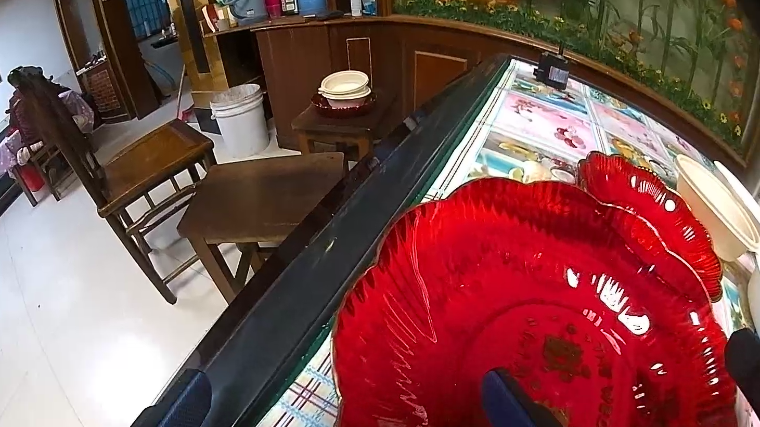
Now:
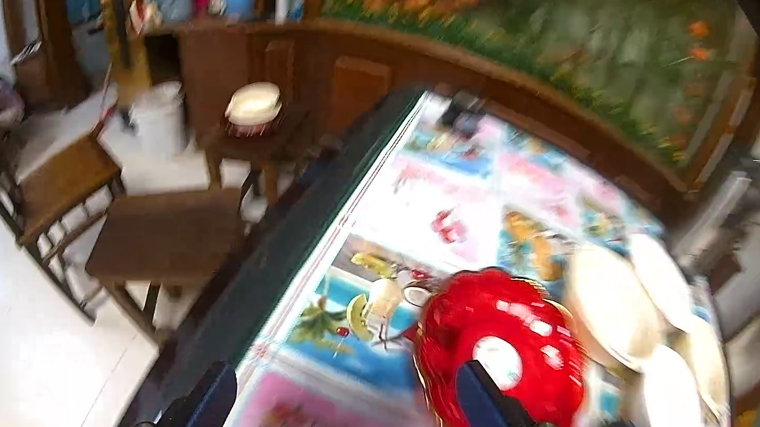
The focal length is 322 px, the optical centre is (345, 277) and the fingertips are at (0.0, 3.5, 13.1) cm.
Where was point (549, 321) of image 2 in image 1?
[675, 199]
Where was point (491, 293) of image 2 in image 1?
[624, 170]
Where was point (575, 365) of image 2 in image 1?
[706, 236]
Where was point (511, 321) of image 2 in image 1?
[645, 196]
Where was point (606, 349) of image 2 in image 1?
[730, 229]
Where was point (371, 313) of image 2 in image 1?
[530, 180]
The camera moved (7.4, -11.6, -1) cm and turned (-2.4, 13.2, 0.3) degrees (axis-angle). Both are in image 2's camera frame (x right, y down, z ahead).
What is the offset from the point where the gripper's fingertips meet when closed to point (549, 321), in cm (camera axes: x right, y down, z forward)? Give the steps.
Same point in image 1: (675, 199)
Lens distortion: too large to triangulate
Depth by eye ≈ 23.6 cm
Right of the camera ≈ 17.8 cm
Down from the camera ≈ 3.9 cm
Offset = (right, down, depth) - fingertips = (17.8, 3.9, 23.6) - (0.0, 3.5, 13.1) = (17.8, 0.4, 10.5) cm
Between the fingers? no
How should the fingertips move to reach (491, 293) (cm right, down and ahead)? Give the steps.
Same point in image 1: (624, 170)
Lens distortion: too large to triangulate
Depth by eye ≈ 24.8 cm
Right of the camera ≈ 12.2 cm
Down from the camera ≈ 1.4 cm
Offset = (right, down, depth) - fingertips = (12.2, 1.4, 24.8) - (0.0, 3.5, 13.1) = (12.2, -2.1, 11.7) cm
Between the fingers? no
